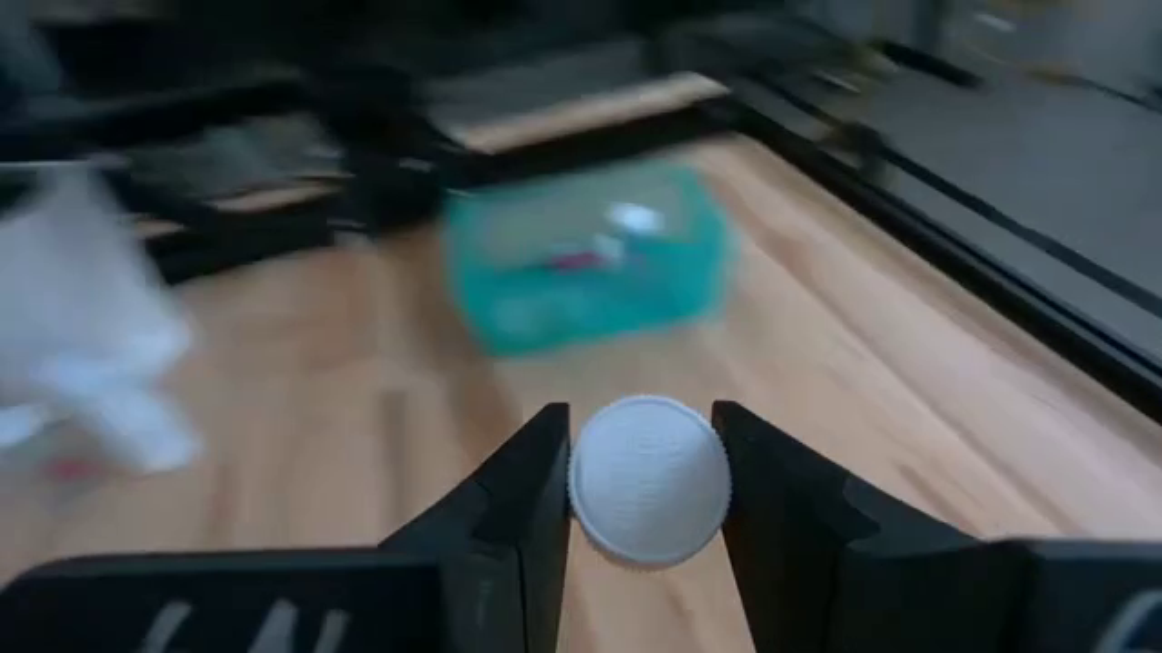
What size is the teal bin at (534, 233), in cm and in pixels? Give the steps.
True size ~ 17.7 cm
Edge pixels: (451, 280), (729, 229)
Size in the image = sqrt((729 - 451)**2 + (280 - 229)**2) = 283 px
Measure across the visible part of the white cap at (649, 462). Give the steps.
True size ~ 2.6 cm
Edge pixels: (649, 396), (649, 565)
Size in the image = 565 - 396 = 169 px
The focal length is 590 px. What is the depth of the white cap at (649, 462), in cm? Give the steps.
Distance = focal length * true size / size in the image = 590 * 2.6 / 169 = 9.1 cm
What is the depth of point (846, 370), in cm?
35.4
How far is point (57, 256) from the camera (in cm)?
34.9
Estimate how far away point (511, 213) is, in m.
0.45
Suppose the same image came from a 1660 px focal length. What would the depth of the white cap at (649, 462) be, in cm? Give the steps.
Distance = focal length * true size / size in the image = 1660 * 2.6 / 169 = 25.5 cm
